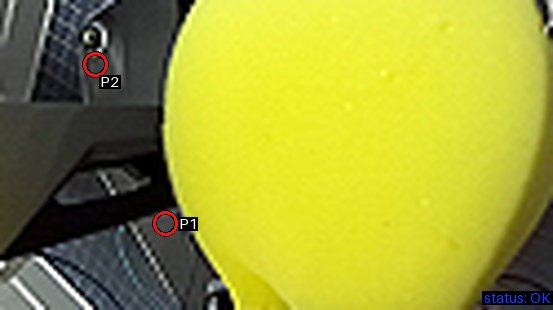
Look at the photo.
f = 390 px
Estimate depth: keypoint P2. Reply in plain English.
24.9 in or so.
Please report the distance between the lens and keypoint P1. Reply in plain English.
Roughly 21.5 in.
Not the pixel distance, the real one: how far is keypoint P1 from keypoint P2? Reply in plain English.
Somewhere around 11.8 in.
